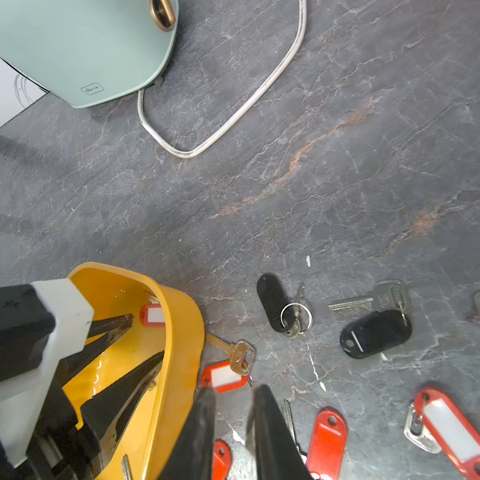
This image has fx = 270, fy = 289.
- To place the keys at (375, 332) at the horizontal centre of the image, should we move it left or right?
- left
- Along the horizontal axis of the image, is the brass-looking key at (238, 357) left or right of the keys at (375, 332)?
- left
- Does moving the gripper forward 5 cm result in the fingertips stopping short of the brass-looking key at (238, 357)?
- yes
